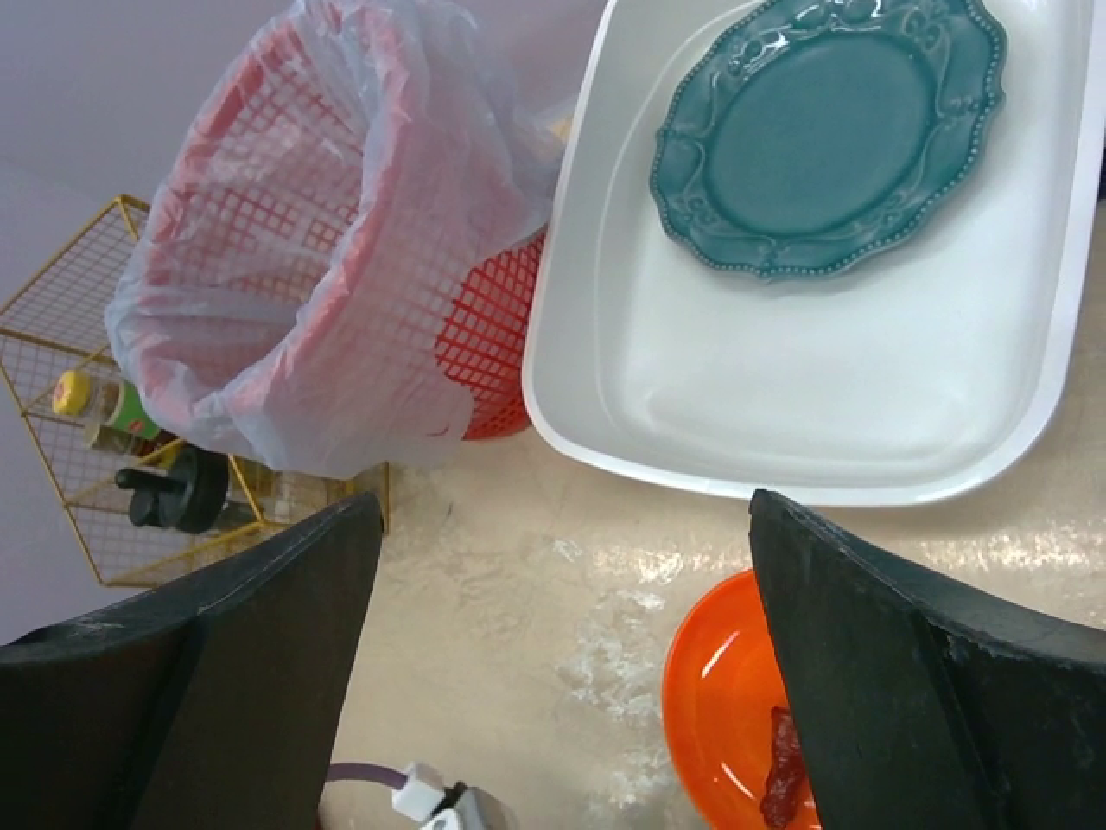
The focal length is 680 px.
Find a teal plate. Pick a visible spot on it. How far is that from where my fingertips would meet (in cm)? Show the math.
Where the fingertips would meet: at (560, 507), depth ≈ 14.9 cm
Teal plate: at (830, 130), depth ≈ 40.9 cm
Forward = object depth - fingertip depth = 40.9 - 14.9 = 26.0 cm
Right of the fingertips ≈ 16.1 cm
Down from the fingertips ≈ -19.7 cm
Distance = sqrt(forward^2 + right^2 + down^2) = sqrt(26.0^2 + 16.1^2 + (-19.7)^2) = 36.4 cm
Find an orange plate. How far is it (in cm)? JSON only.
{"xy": [726, 709], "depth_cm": 37.1}
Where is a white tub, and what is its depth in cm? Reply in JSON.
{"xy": [588, 346], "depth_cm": 45.1}
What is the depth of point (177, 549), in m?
0.721
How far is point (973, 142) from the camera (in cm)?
34.4
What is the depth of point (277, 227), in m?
0.485
